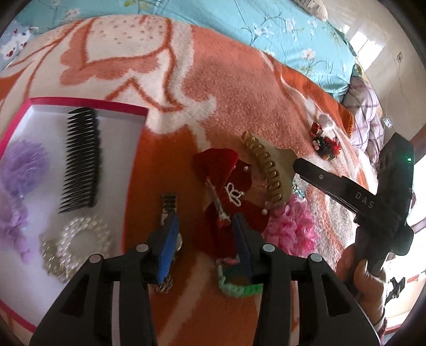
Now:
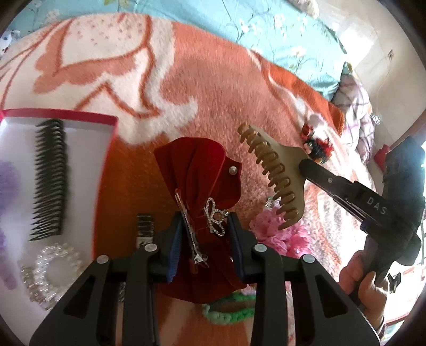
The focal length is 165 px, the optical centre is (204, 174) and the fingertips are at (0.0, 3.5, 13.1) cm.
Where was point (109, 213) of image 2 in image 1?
[139, 190]
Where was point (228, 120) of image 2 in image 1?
[243, 116]
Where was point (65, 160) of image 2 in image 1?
[98, 143]
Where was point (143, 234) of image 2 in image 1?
[168, 211]
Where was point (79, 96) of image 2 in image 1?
[108, 90]
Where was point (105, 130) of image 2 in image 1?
[136, 120]
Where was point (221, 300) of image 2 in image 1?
[236, 270]
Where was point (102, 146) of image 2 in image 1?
[134, 134]
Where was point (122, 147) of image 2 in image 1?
[150, 135]
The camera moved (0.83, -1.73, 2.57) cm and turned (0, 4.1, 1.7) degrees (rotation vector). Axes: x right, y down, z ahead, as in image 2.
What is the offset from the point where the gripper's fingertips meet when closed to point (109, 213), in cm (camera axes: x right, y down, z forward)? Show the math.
In image 1: (139, 190)
Lens distortion: too large to triangulate
Depth ≈ 14.0 cm
Right of the camera ≈ -9.4 cm
Down from the camera ≈ 3.9 cm
From the fingertips = (right, down, depth) - fingertips = (-9.4, 3.9, 14.0) - (0.0, 3.5, 13.1) = (-9.4, 0.4, 0.9) cm
Between the fingers? no
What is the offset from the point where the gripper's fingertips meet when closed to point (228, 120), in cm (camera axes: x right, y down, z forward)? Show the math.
In image 1: (243, 116)
Lens distortion: small
Corrected for the turn = (243, 116) rotated by (0, -4.1, -1.7) degrees = (229, 116)
Shift in y = 116 - 120 = -4 px, too small to triangulate
Depth ≈ 24.5 cm
Right of the camera ≈ 3.6 cm
Down from the camera ≈ -8.4 cm
From the fingertips = (right, down, depth) - fingertips = (3.6, -8.4, 24.5) - (0.0, 3.5, 13.1) = (3.6, -11.9, 11.4) cm
Between the fingers? no
